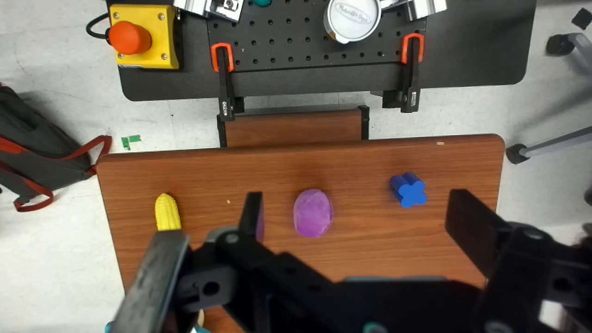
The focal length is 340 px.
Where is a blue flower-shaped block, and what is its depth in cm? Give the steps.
Pixel: (409, 190)
Edges: (405, 173), (412, 206)
Size in pixels = sqrt((412 - 405)^2 + (206 - 173)^2) = 34 px
Physical size: about 4.8 cm
Depth = focal length * physical size / size in pixels = 340 * 4.8 / 34 = 48.0 cm
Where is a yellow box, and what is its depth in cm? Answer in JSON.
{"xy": [162, 33], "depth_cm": 42.4}
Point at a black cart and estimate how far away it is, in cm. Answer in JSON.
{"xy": [315, 81], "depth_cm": 46.7}
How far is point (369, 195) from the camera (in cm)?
50.8
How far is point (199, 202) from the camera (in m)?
0.511
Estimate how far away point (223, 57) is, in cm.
44.3
